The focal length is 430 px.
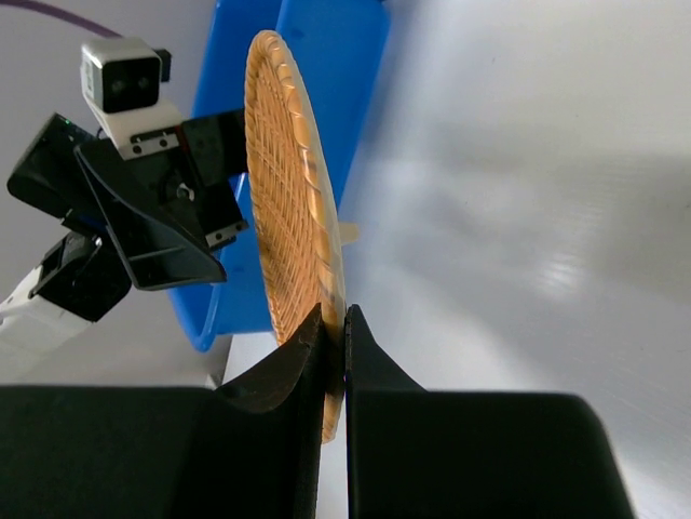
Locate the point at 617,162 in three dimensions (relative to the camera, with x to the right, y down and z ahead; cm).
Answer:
(17.5, -6.3, 28.0)

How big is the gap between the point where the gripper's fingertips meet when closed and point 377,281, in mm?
330

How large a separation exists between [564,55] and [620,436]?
0.273m

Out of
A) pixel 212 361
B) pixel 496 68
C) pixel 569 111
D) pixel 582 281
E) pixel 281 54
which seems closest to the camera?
pixel 281 54

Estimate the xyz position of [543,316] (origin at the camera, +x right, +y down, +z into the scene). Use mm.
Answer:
(138, 44, 309)

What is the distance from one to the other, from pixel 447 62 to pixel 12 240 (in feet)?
2.327

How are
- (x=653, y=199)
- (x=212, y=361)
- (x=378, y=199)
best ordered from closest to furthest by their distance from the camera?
(x=653, y=199), (x=378, y=199), (x=212, y=361)

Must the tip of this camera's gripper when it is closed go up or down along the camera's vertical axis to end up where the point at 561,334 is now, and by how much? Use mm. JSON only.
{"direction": "down", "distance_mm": 36}

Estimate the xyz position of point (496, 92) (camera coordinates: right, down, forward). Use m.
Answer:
(0.126, -0.146, 0.375)

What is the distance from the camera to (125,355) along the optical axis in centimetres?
80.9

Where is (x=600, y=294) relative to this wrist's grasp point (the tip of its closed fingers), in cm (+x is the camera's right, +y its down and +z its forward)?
(16.8, 0.6, 12.8)

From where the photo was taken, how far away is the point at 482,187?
0.373m

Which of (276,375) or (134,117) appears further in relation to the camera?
(134,117)

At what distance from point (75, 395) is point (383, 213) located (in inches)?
18.09

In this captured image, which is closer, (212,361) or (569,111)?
(569,111)

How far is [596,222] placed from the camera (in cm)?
28.6

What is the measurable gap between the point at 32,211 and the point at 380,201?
1.896ft

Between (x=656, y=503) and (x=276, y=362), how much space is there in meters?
0.264

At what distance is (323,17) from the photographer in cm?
46.0

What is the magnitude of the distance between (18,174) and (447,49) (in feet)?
1.312

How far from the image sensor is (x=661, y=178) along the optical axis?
258 mm

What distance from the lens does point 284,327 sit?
23.9 cm

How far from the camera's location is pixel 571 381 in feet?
0.934

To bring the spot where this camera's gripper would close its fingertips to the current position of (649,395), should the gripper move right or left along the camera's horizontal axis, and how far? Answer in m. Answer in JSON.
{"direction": "right", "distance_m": 0.179}

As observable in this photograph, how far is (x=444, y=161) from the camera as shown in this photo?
41.7 cm

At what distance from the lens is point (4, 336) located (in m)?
0.366

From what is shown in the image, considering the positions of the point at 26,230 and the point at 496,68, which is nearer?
the point at 496,68
